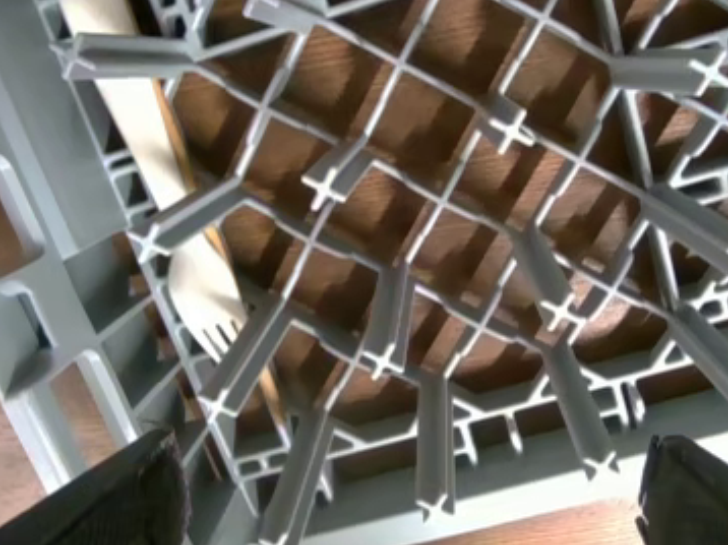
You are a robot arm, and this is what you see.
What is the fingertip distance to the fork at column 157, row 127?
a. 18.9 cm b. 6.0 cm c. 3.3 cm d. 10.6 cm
a
